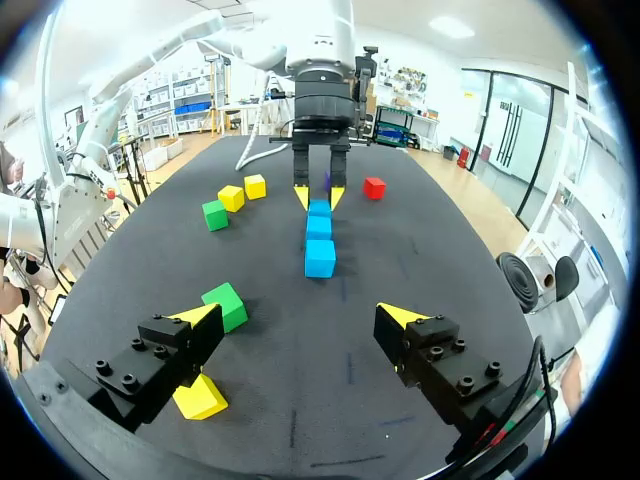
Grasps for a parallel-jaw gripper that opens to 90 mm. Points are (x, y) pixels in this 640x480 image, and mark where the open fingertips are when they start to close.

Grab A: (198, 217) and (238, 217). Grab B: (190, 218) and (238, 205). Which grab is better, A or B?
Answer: A

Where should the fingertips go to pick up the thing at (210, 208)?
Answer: [[200, 225], [232, 214]]

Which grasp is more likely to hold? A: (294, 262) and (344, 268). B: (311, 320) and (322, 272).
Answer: A

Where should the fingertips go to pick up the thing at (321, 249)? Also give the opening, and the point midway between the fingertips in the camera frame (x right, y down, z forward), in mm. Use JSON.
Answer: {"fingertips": [[297, 262], [341, 264]], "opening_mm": 51, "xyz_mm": [15, 36, 238]}

